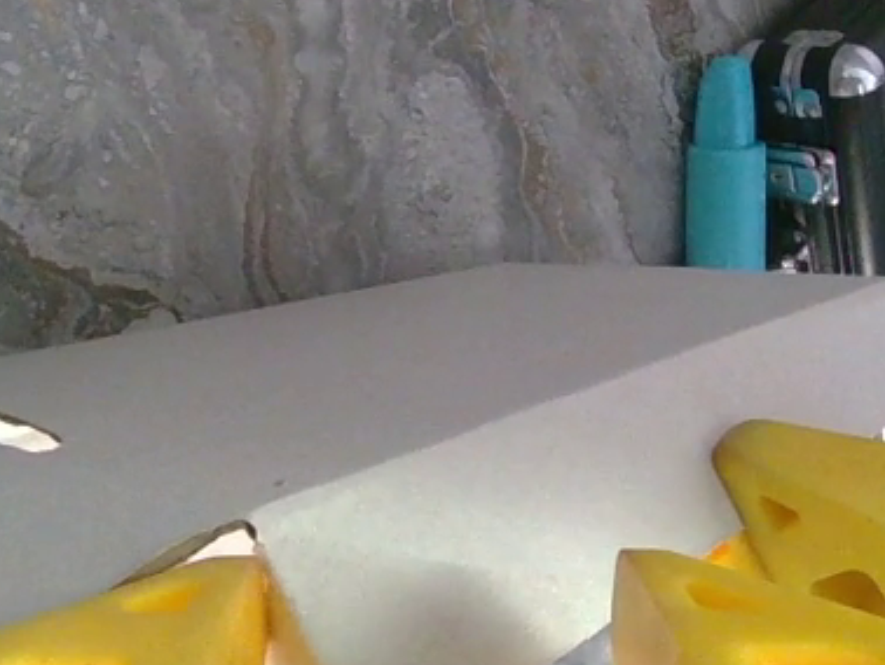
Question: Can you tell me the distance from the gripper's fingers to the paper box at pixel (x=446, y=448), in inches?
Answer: about 1.0 in

